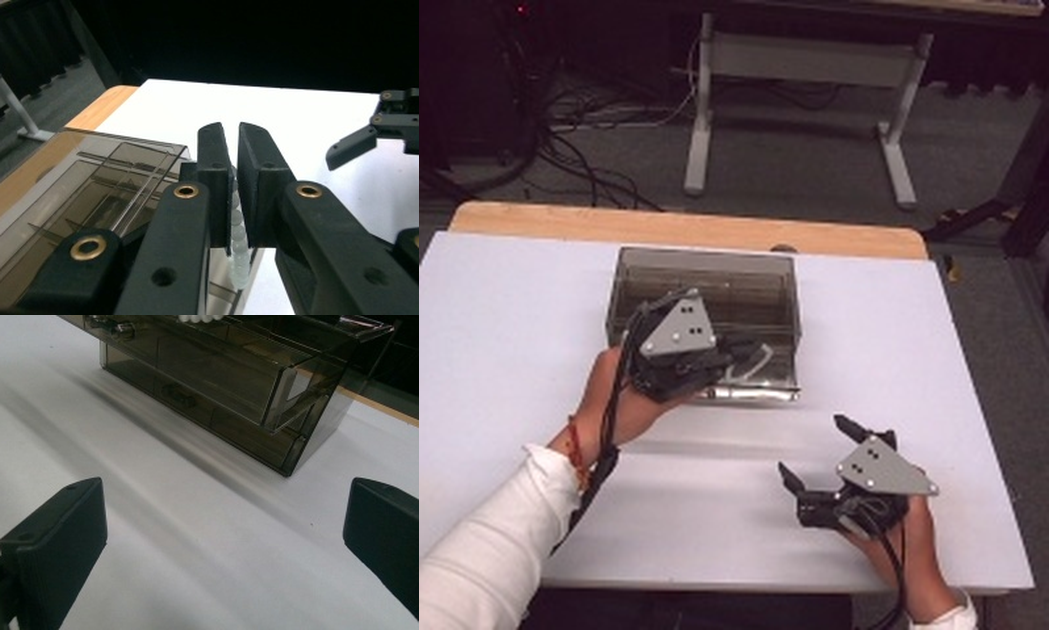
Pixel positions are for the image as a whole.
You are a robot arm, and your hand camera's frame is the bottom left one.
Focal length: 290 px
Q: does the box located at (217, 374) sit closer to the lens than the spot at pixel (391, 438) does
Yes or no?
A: Yes.
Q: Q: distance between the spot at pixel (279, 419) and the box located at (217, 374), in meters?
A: Just about 0.037 meters.
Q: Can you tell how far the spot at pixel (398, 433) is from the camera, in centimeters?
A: Roughly 34.1 centimeters from the viewpoint.
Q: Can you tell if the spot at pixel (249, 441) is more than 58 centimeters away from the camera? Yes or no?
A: No.
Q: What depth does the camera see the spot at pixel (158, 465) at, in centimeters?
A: 20.7 centimeters or so.
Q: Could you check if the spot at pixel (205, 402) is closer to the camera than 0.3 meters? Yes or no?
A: Yes.
